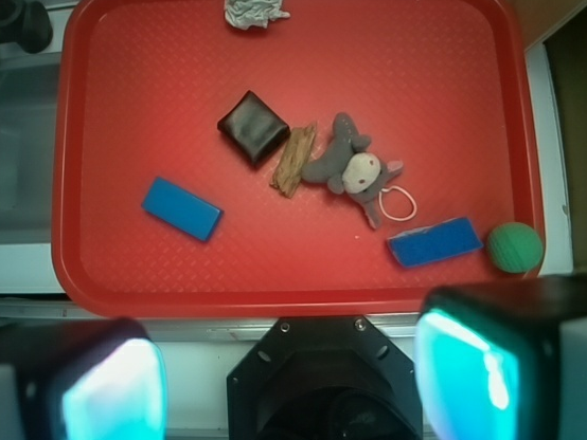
Between the crumpled white wad at (254, 3) and point (557, 136), the distance is 0.292 meters.
Point (521, 21) lies at roughly 0.286 meters from the camera.
The camera is separated from the crumpled white wad at (254, 3) by 0.286 meters.
From where the picture was taken, point (430, 258) is about 0.274 meters away.
The distance from the camera to point (154, 53) is 0.294 meters.
The picture puts the green ball at (515, 245) at a depth of 0.258 meters.
